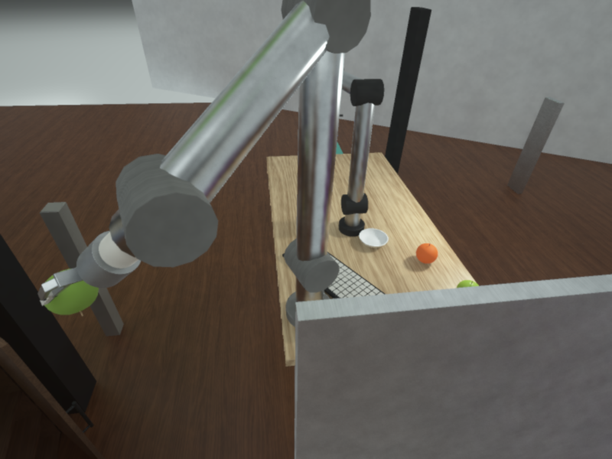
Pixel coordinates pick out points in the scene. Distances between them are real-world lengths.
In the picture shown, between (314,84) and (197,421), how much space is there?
1470mm

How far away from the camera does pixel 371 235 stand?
4.210 ft

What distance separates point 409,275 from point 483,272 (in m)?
1.395

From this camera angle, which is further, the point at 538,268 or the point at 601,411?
the point at 538,268

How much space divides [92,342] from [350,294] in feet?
4.876

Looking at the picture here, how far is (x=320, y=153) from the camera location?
0.654m

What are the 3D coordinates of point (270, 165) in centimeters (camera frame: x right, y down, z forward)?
(-18.1, -32.4, 173.5)

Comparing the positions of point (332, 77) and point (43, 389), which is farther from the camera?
point (43, 389)

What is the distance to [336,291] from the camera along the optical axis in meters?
1.040

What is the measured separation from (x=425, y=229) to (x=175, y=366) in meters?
1.331

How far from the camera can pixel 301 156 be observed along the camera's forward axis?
2.215 ft

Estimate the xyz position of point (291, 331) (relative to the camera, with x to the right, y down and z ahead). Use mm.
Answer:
(-41, 281, 940)

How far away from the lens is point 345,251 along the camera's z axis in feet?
3.989

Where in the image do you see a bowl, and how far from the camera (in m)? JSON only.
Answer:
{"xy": [373, 238], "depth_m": 1.273}

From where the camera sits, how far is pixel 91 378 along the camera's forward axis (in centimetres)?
154.9

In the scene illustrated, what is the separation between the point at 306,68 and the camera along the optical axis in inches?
19.74

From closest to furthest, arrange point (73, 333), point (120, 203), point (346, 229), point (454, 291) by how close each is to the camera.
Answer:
1. point (454, 291)
2. point (120, 203)
3. point (346, 229)
4. point (73, 333)

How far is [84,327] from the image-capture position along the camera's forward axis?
183.2 centimetres
